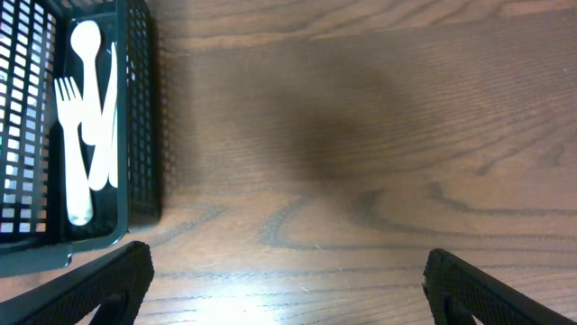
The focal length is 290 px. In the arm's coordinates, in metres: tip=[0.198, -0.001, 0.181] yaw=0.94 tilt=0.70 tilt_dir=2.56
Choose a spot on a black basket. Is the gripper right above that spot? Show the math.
Black basket: pixel (41, 238)
Going straight down, the gripper lands at: (294, 250)
Error right in the picture: about -0.234 m
Error up in the picture: about 0.009 m
Picture right, in the arm's axes = (cos(yaw), sin(yaw)) = (cos(0.94), sin(0.94)) = (0.590, 0.808)
Picture up, in the arm's axes = (-sin(yaw), cos(yaw)) = (-0.808, 0.590)
Move = error right * picture right + error up * picture up = -0.234 * (0.590, 0.808) + 0.009 * (-0.808, 0.590) = (-0.145, -0.184) m
Target = tip + move = (0.198, -0.001) + (-0.145, -0.184) = (0.053, -0.185) m
Length of the move = sqrt((-0.145)^2 + (-0.184)^2) = 0.234 m
Lined up (within 0.02 m)? 0.234 >= 0.02, so no
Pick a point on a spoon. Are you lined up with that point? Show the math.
Spoon: pixel (85, 39)
Going straight down, the gripper lands at: (294, 250)
Error right in the picture: about -0.242 m
Error up in the picture: about 0.233 m
Picture right, in the arm's axes = (cos(yaw), sin(yaw)) = (cos(0.94), sin(0.94)) = (0.590, 0.808)
Picture up, in the arm's axes = (-sin(yaw), cos(yaw)) = (-0.808, 0.590)
Move = error right * picture right + error up * picture up = -0.242 * (0.590, 0.808) + 0.233 * (-0.808, 0.590) = (-0.331, -0.058) m
Target = tip + move = (0.198, -0.001) + (-0.331, -0.058) = (-0.133, -0.059) m
Length of the move = sqrt((-0.331)^2 + (-0.058)^2) = 0.336 m
Lined up (within 0.02 m)? 0.336 >= 0.02, so no
